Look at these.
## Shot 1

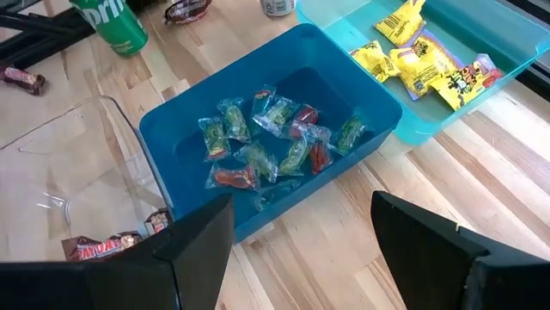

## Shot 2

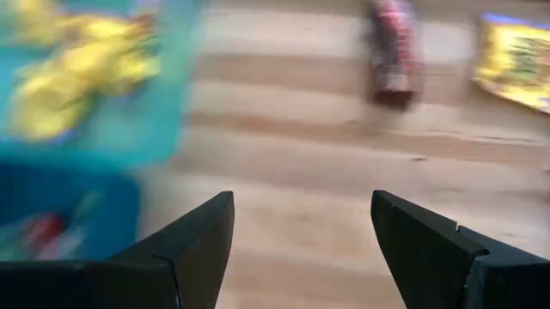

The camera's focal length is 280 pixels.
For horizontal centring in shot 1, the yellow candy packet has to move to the left.
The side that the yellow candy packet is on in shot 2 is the right.
